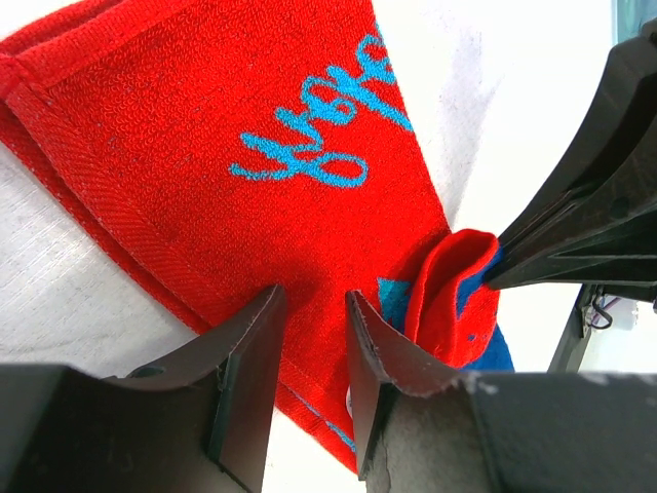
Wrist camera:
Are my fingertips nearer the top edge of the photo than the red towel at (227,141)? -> No.
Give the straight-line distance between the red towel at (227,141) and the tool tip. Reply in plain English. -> Distance is 0.06 m.
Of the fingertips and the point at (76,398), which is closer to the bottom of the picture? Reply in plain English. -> The point at (76,398) is closer to the bottom edge than the fingertips.
